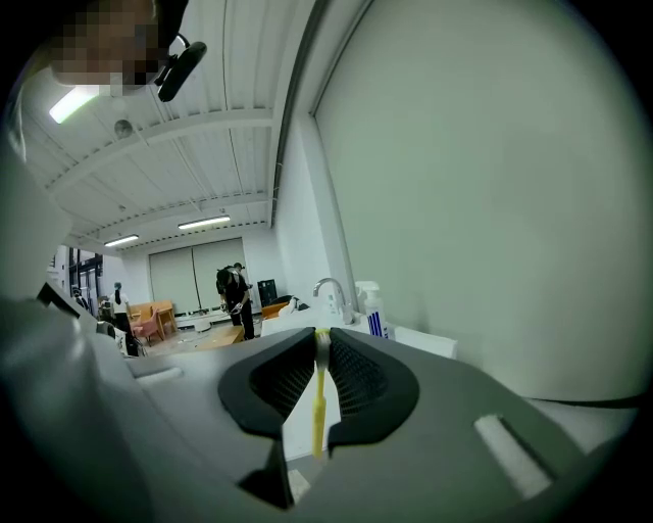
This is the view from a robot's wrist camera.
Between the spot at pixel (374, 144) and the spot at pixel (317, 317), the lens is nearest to the spot at pixel (374, 144).
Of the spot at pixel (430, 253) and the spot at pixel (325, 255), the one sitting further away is the spot at pixel (325, 255).
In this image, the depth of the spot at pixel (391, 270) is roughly 75.3cm.
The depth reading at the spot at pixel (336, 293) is 104.5cm.
